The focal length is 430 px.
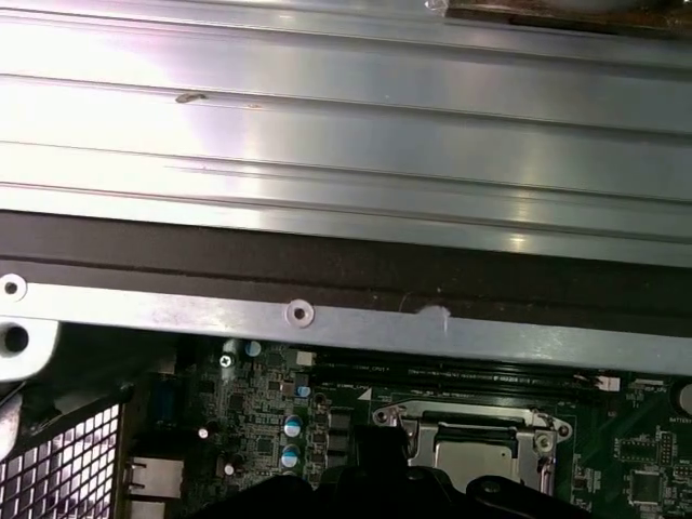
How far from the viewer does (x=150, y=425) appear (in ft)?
0.681

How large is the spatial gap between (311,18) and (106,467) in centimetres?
25.3

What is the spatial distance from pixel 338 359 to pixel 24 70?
24.6cm

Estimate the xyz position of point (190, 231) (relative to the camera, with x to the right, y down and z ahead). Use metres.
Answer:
(-0.026, -0.006, 0.072)

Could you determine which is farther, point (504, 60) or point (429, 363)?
point (504, 60)

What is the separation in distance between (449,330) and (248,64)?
0.231 metres

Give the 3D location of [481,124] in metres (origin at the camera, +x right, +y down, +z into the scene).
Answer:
(0.080, -0.083, 0.250)

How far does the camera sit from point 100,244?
2.86 inches

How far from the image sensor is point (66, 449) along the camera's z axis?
0.148 meters

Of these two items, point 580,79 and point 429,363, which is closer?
point 429,363

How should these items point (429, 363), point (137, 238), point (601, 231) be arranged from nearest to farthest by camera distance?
point (137, 238) → point (429, 363) → point (601, 231)

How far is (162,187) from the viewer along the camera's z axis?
0.820ft

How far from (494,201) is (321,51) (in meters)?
0.135

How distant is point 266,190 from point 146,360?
0.122 m

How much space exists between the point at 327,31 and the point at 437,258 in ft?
0.740

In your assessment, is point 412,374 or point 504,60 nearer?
point 412,374

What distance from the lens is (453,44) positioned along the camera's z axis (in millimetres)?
251

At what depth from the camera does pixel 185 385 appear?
218 mm

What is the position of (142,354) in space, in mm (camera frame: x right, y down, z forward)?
(-73, 32, 151)

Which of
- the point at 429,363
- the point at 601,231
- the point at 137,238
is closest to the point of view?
the point at 137,238

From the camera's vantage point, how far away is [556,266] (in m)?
0.073

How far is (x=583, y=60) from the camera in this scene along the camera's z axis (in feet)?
0.828

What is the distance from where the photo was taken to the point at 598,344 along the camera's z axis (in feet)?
0.240
